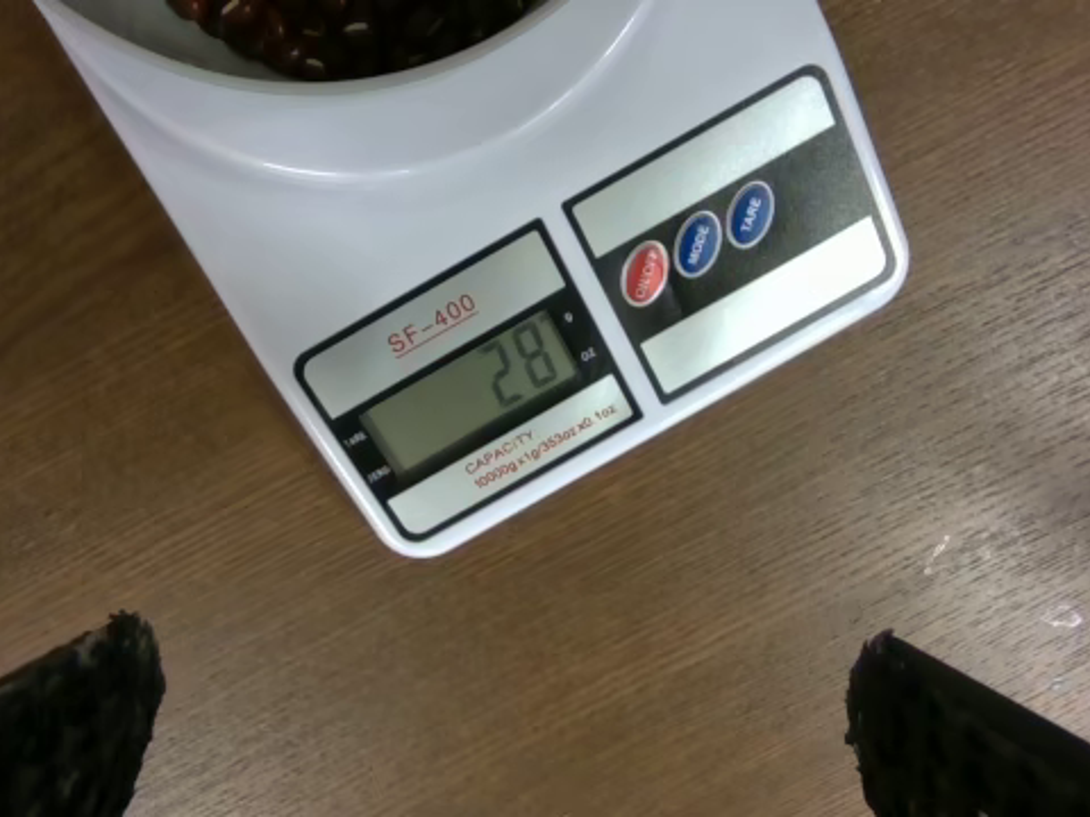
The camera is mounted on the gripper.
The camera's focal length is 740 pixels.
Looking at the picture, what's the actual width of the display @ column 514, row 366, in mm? 17 mm.
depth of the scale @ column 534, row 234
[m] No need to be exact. 0.17 m.
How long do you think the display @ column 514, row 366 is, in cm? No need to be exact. 5 cm.
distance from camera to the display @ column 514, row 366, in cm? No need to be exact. 18 cm.
